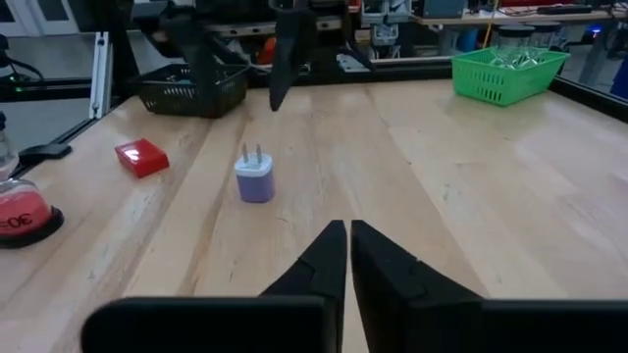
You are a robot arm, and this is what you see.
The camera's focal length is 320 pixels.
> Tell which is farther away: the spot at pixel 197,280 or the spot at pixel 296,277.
The spot at pixel 197,280
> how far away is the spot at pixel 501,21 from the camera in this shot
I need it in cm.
187.5 centimeters
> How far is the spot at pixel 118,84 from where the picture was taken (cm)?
55.1 centimeters
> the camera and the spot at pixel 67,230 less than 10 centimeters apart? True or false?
False
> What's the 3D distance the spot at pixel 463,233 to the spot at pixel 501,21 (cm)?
213.7 centimeters
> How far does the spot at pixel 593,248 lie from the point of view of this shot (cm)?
22.8 centimeters
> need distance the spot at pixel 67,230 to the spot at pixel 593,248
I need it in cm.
40.8 centimeters
